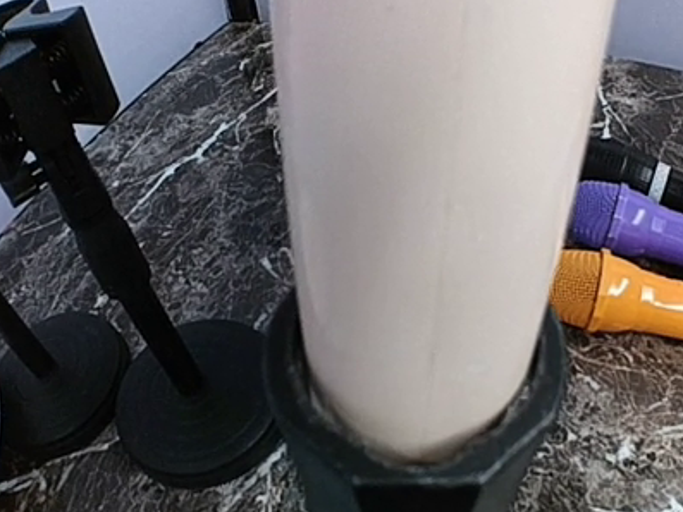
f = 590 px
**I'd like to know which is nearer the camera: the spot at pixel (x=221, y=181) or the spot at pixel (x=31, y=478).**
the spot at pixel (x=31, y=478)

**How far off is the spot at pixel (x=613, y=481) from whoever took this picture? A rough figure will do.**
roughly 10 inches

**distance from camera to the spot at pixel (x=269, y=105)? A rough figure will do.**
roughly 22 inches

